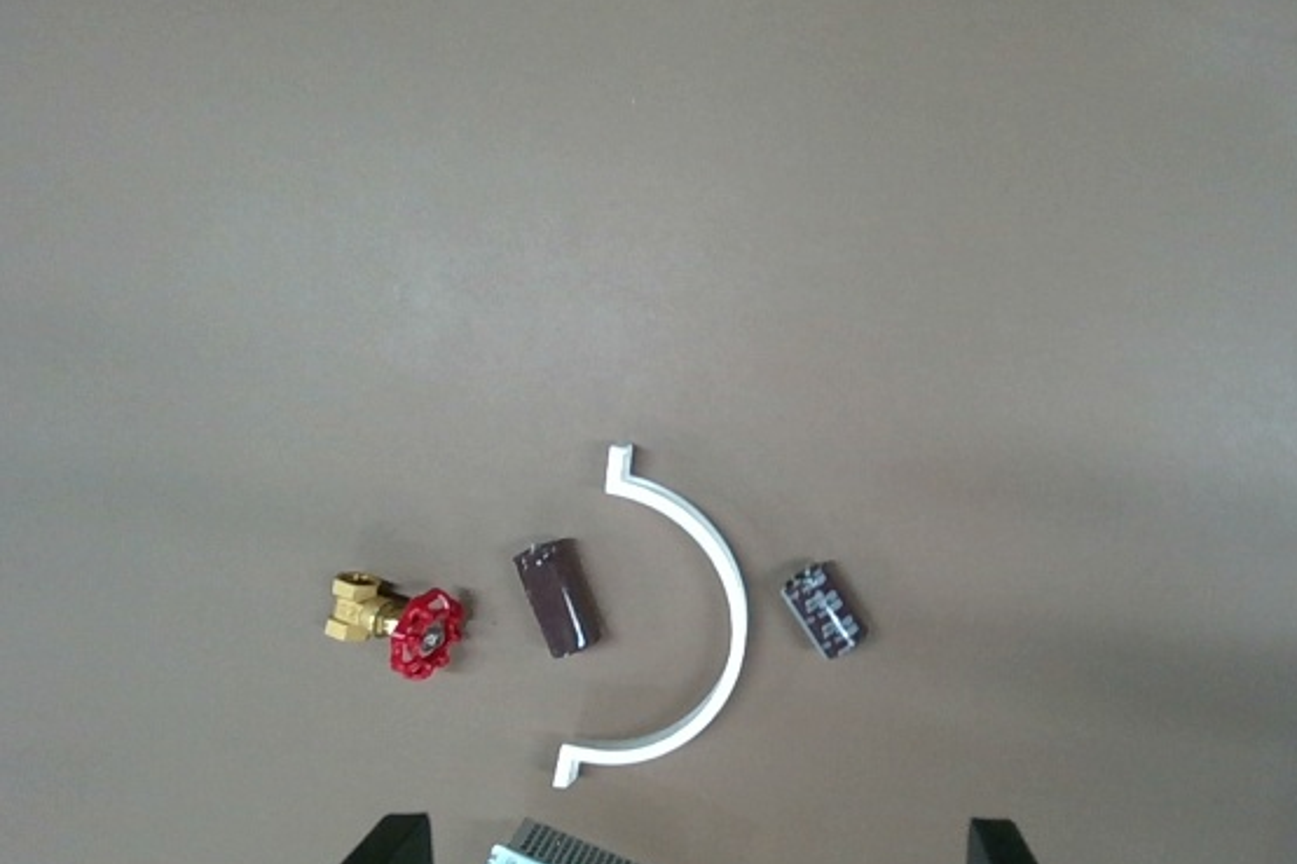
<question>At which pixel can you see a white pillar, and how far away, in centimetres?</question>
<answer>I'd need a view that shows the white pillar, and this one doesn't.</answer>
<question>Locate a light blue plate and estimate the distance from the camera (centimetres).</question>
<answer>I can't find the light blue plate in this picture.</answer>
